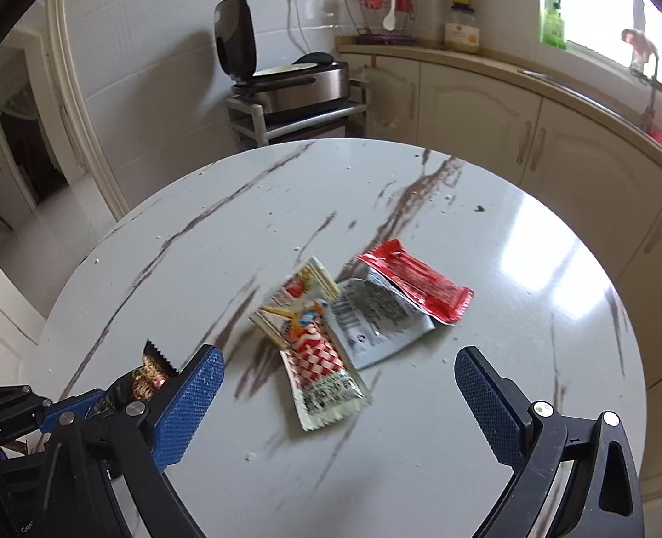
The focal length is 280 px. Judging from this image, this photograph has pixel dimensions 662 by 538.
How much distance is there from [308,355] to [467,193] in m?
0.22

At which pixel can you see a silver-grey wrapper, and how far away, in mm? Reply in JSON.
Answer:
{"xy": [379, 318], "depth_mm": 167}

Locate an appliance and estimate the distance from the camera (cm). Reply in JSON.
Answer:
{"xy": [294, 93], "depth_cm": 70.6}

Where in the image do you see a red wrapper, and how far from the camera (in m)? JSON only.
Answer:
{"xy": [416, 281], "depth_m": 0.180}

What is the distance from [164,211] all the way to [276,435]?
0.28 meters

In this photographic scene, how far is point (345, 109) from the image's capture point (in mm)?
837

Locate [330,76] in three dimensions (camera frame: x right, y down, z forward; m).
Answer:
(-0.004, -0.584, 0.720)

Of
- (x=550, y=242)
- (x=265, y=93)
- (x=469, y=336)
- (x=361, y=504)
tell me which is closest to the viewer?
(x=361, y=504)

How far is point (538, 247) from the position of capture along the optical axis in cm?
20.0

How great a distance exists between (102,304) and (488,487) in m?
0.32

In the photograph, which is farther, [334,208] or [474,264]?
[334,208]

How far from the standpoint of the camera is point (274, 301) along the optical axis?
188 mm

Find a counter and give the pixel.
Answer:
(585, 94)

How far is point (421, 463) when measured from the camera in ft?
0.37

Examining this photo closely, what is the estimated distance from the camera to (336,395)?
0.14m

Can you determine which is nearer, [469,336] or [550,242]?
[469,336]

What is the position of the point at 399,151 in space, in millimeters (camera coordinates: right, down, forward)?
(85, -146, 324)

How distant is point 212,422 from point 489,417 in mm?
139

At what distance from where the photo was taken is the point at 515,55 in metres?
0.76

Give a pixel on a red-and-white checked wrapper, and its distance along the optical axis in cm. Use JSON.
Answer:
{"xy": [315, 346], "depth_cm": 16.1}

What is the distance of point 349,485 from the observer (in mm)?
109

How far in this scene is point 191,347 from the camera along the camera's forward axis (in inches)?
6.61
